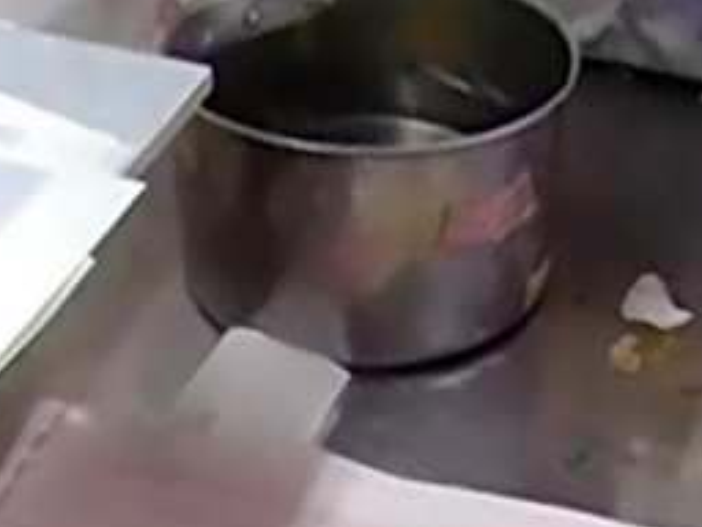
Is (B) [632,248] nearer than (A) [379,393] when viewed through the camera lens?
No

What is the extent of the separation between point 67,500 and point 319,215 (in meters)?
0.128

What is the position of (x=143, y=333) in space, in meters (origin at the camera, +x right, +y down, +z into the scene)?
(-0.074, 0.025, 0.591)

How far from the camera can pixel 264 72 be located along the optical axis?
2.259 feet

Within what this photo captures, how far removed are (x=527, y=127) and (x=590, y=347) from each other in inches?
3.39

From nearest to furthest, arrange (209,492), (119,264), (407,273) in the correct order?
(209,492) → (407,273) → (119,264)

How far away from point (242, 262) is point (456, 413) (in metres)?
0.092

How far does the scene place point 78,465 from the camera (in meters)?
0.514

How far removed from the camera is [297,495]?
0.505m

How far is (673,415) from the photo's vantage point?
0.554 meters

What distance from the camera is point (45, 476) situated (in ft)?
1.667

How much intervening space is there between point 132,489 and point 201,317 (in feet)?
0.359

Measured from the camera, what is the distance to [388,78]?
659 millimetres

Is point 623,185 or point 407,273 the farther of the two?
point 623,185

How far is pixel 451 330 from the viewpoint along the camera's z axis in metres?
0.573

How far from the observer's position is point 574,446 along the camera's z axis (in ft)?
1.789

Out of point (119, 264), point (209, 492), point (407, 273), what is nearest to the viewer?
point (209, 492)

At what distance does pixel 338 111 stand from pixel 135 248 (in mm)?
104

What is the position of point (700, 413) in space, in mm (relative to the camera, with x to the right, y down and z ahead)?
(116, 50, 551)

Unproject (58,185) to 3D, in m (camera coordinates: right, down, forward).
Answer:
(-0.074, -0.020, 0.422)

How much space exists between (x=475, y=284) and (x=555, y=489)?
85 millimetres

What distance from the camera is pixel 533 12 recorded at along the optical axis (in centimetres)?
63.1

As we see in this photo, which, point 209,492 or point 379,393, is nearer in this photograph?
point 209,492
